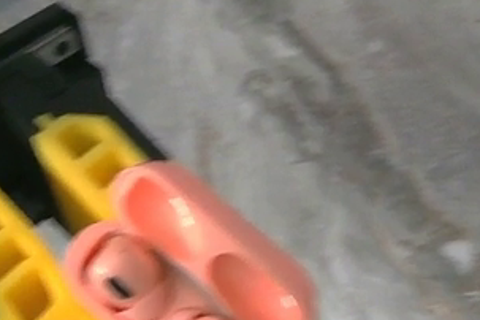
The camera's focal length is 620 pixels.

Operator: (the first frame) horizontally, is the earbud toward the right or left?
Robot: left
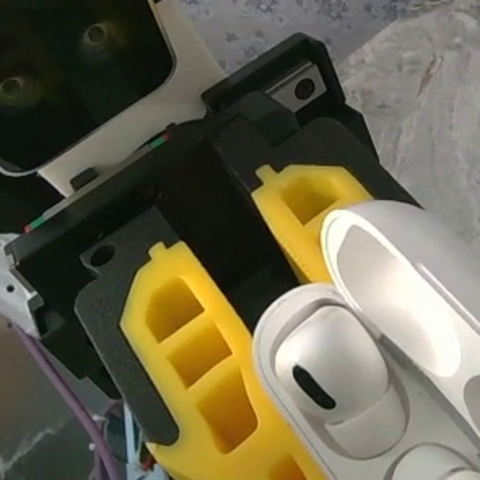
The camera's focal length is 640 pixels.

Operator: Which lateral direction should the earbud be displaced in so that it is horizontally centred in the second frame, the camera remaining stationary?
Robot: left
